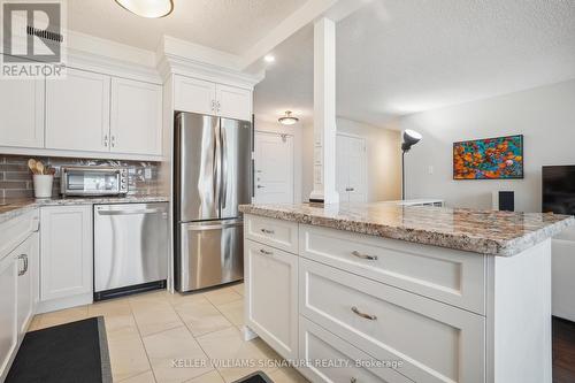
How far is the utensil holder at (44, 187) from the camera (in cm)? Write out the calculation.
Opposite edges: (43, 174), (43, 198)
Real span ≈ 21.2 cm
Span in the image = 198 − 174 = 24 px
Focal length ≈ 280 px
Depth = focal length × real span ÷ span in the image = 280 × 21.2 ÷ 24 = 247.3 cm
